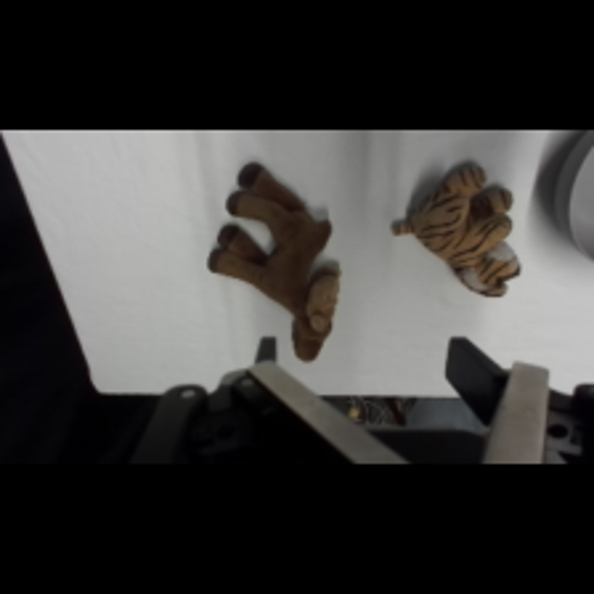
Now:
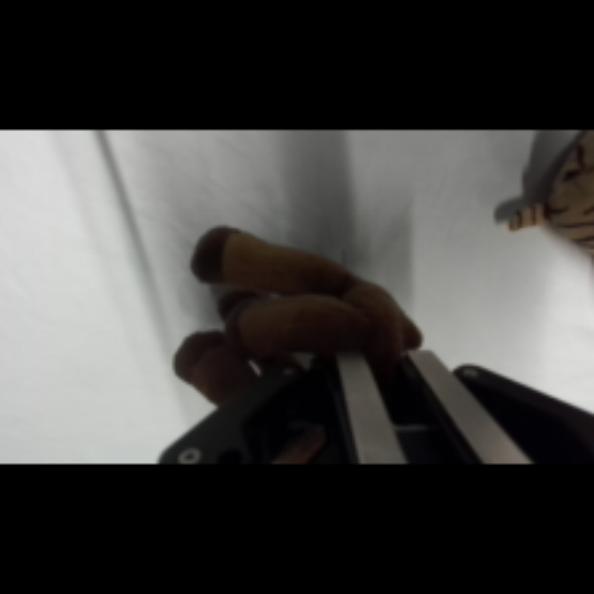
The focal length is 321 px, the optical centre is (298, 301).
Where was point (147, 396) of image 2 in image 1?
[194, 298]
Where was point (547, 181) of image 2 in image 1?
[418, 211]
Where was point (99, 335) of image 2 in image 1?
[175, 260]
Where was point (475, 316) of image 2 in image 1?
[378, 279]
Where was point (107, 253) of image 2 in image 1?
[187, 217]
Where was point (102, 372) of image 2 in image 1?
[173, 281]
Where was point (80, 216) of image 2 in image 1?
[177, 196]
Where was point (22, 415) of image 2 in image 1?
[126, 298]
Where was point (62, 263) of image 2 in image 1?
[163, 219]
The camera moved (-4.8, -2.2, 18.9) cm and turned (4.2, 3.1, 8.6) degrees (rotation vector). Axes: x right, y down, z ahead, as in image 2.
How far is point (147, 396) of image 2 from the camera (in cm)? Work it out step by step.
In image 1: (194, 298)
Lens distortion: small
Corrected for the turn = (194, 298) rotated by (-4.2, -3.1, -8.6) degrees = (177, 339)
Parallax in y = 339 − 396 = -57 px
Pixels from centre = 339 − 301 = 38 px
Depth = (focal length × move down − pixels from centre × move ahead) ÷ parallax = (321 × (-2.2) − 38 × 18.9) ÷ (-57) = (-706.2 − 718.2) ÷ (-57) = -1424.4 ÷ (-57) = 25.0 cm
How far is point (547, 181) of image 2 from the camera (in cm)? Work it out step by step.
In image 1: (418, 211)
Lens distortion: small
Corrected for the turn = (418, 211) rotated by (-4.2, -3.1, -8.6) degrees = (384, 222)
Parallax in x = 384 − 547 = -163 px
Pixels from centre = 384 − 298 = 86 px
Depth = (focal length × move right − pixels from centre × move ahead) ÷ parallax = (321 × (-4.8) − 86 × 18.9) ÷ (-163) = (-1540.8 − 1625.4) ÷ (-163) = -3166.2 ÷ (-163) = 19.4 cm
